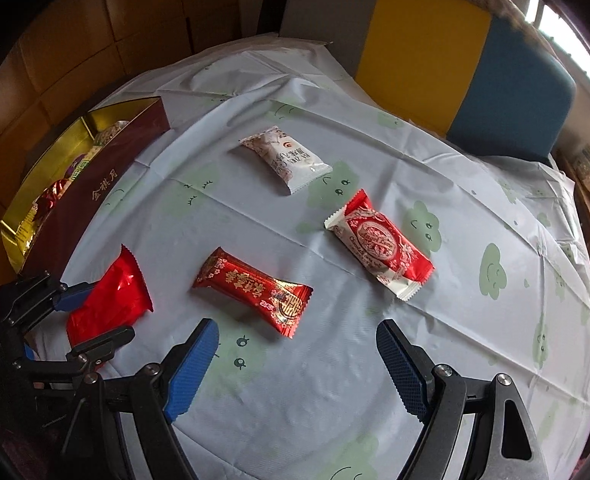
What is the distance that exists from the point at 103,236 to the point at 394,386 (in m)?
0.294

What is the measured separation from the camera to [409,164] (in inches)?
9.38

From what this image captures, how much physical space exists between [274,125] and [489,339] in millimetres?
323

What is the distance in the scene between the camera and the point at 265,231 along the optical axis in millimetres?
186

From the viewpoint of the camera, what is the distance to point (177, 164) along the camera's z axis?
0.232 meters

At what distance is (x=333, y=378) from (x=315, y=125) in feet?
0.860

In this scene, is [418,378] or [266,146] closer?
[418,378]

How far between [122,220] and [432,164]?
354 mm

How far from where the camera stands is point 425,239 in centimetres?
19.1

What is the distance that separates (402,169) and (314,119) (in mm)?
124

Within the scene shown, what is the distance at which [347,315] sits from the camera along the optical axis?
0.515 feet

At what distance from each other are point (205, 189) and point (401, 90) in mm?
768

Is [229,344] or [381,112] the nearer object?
[229,344]

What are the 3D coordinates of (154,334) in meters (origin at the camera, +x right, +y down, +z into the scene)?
(-0.103, 0.067, 0.139)

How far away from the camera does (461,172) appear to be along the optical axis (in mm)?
245

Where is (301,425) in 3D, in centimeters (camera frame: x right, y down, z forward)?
(0.4, 11.9, 11.6)

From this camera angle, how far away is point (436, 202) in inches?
8.43

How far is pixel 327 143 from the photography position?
24.5cm

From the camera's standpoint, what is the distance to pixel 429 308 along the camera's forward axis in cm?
16.0

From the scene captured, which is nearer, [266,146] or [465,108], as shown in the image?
[266,146]

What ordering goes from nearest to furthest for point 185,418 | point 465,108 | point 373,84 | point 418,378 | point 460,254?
point 418,378 < point 185,418 < point 460,254 < point 465,108 < point 373,84

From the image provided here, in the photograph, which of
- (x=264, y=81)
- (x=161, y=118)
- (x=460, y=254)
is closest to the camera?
(x=460, y=254)

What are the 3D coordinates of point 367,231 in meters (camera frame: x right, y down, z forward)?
(0.056, -0.007, 0.176)
